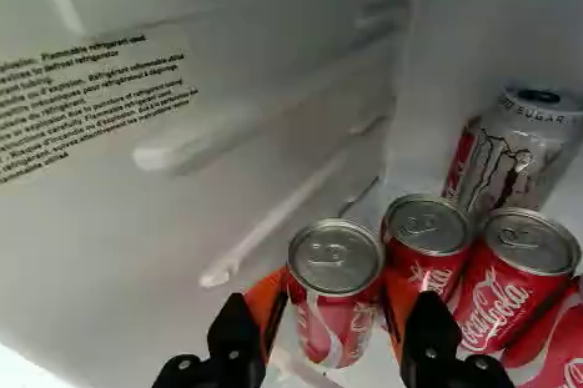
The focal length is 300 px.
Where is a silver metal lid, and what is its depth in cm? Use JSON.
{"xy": [336, 258], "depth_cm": 16.5}
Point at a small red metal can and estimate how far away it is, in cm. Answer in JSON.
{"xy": [524, 258], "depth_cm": 16.6}
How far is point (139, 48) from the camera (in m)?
0.105
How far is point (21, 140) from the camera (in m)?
0.088
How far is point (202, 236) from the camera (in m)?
0.166
